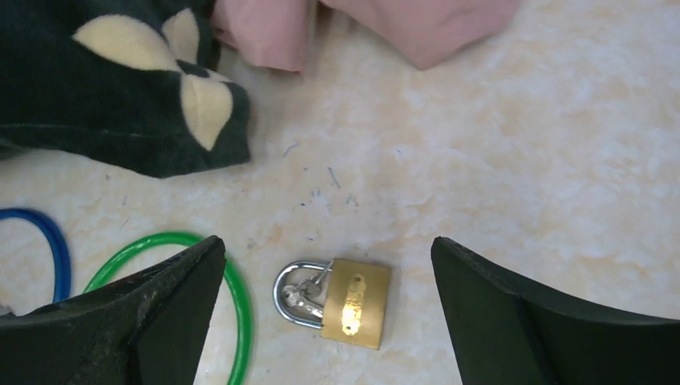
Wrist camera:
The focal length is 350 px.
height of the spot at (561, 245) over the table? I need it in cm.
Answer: around 0.0 cm
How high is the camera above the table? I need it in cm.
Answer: around 31.4 cm
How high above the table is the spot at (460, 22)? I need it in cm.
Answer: around 4.6 cm
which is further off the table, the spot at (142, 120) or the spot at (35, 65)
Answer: the spot at (35, 65)
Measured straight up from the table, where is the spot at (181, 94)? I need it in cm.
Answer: around 10.1 cm
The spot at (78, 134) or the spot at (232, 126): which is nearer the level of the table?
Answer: the spot at (232, 126)
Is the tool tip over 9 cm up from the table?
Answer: yes
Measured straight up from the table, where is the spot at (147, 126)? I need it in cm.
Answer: around 9.8 cm
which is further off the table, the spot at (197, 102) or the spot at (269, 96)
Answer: the spot at (197, 102)
